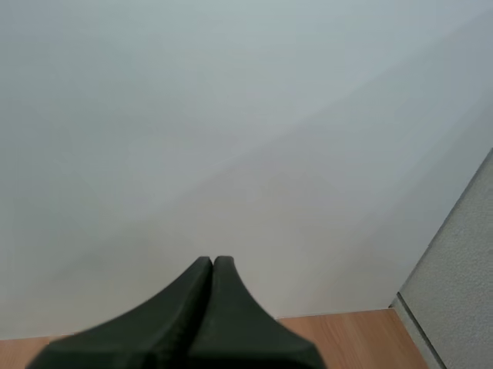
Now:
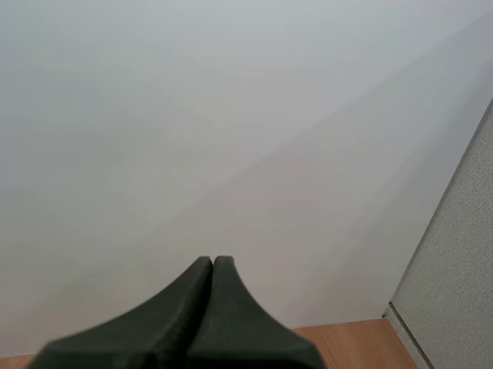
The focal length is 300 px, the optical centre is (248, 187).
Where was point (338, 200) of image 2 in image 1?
[356, 187]
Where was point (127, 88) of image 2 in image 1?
[124, 54]
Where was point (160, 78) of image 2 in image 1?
[163, 43]
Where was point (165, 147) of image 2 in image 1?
[168, 125]
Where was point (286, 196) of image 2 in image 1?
[299, 182]
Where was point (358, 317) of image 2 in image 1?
[365, 306]
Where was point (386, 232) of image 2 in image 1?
[402, 222]
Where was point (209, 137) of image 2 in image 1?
[218, 114]
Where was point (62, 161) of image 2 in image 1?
[50, 137]
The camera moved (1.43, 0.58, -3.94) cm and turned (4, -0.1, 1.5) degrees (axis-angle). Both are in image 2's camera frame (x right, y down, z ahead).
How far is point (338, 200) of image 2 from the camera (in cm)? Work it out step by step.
Same point in image 1: (356, 187)
Lens distortion: small
Without the rotation = (356, 187) rotated by (-4, 0.1, -1.5) degrees = (357, 205)
Parallax in x = 357 − 338 = 19 px
Pixels from centre = 357 − 248 = 109 px
Depth = (focal length × move right − pixels from centre × move ahead) / parallax = (300 × 1.43 − 109 × (-3.94)) / 19 = (429 − (-429.46)) / 19 = 858.46 / 19 = 45.2 cm
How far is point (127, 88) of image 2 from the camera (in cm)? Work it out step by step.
Same point in image 1: (124, 54)
Lens distortion: small
Without the rotation = (124, 54) rotated by (-4, 0.1, -1.5) degrees = (125, 82)
Parallax in y = 82 − 88 = -6 px, too small to triangulate
Depth ≈ 32.0 cm
